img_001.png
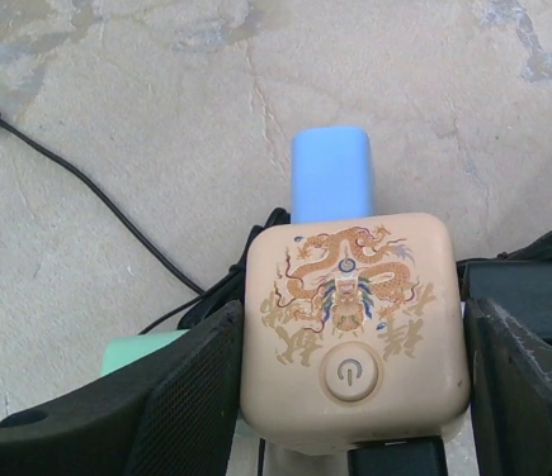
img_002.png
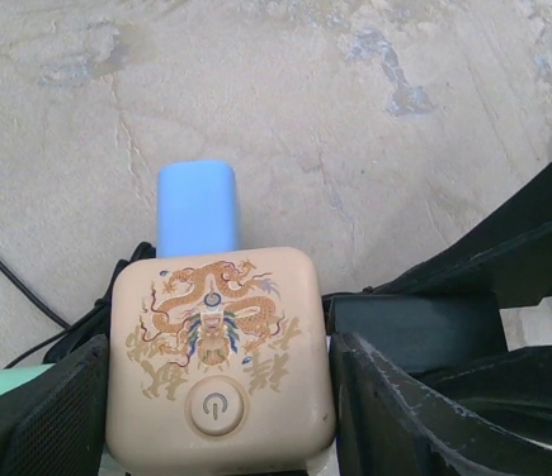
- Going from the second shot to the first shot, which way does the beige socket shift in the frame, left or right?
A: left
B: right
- B
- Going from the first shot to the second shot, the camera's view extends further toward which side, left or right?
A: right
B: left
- A
